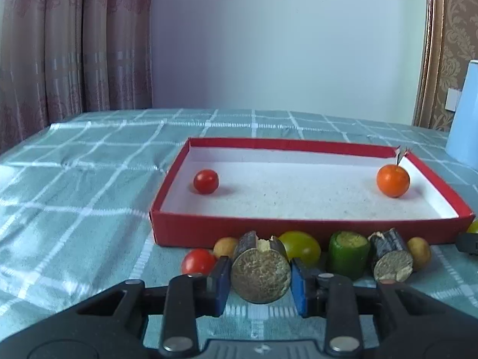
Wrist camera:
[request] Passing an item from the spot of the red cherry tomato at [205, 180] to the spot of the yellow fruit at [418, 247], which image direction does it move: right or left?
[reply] right
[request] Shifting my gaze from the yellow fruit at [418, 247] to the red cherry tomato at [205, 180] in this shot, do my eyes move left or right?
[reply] left
